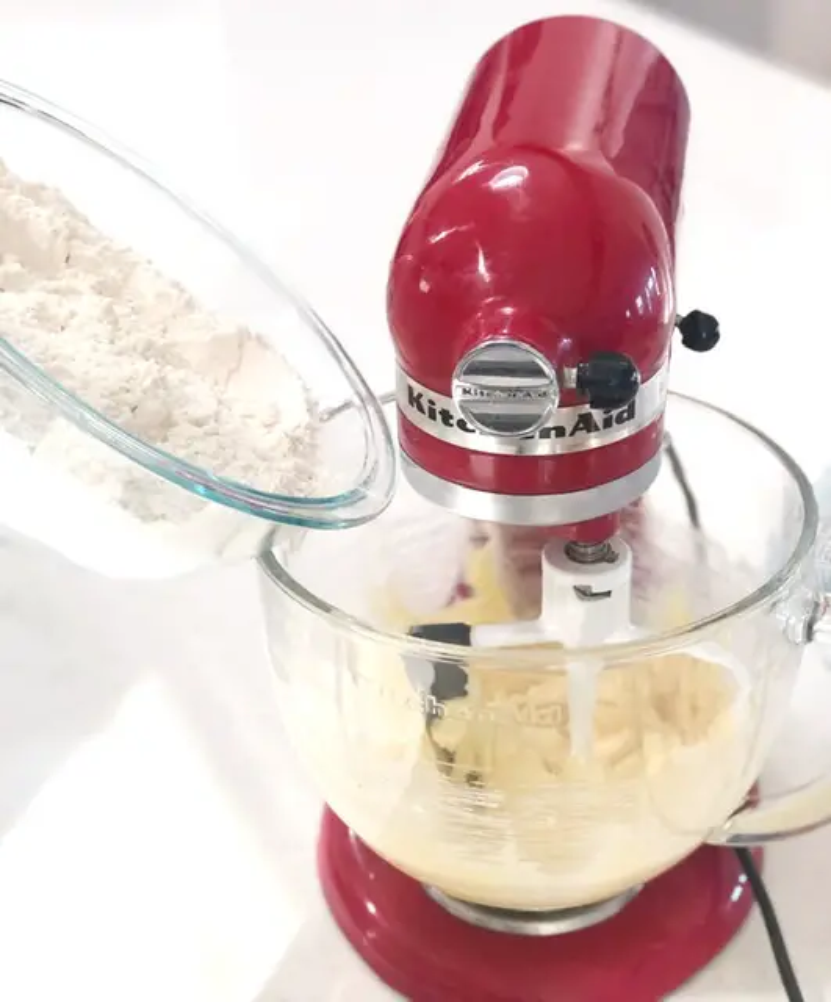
Prompt: Determine whether the red stand mixer @ (546, 448) is positioned at a distance of less than 70 in from the camera. Reply YES or NO.
Response: YES

Prompt: Estimate how far from the lens the silver metal badge on mixer @ (523, 415) is. Answer in inches.
Response: 29.5 in

Prompt: Along the viewing direction, how far away is pixel (620, 226) in inches?
Response: 29.8 in

Prompt: Is pixel (273, 365) nearer than 17 in to the camera or not? Reply YES or NO.
Response: NO

Prompt: What's the depth of the bowl rim @ (576, 653) in this frame in inches?
Response: 32.5 in

Prompt: Estimate, in the real 3D scene, the distance from the bowl rim @ (576, 653) to the silver metal badge on mixer @ (523, 415). Answer in inches.
Response: 5.0 in

Prompt: Estimate the distance between the camera and pixel (820, 727). Answer in inches.
Response: 42.3 in

